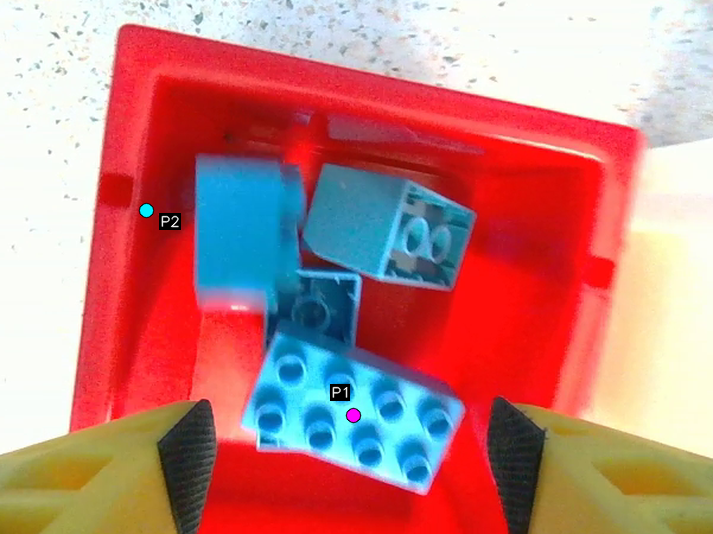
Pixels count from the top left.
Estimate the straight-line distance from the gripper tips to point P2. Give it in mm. 66 mm.
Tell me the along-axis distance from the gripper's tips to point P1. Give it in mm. 34 mm.
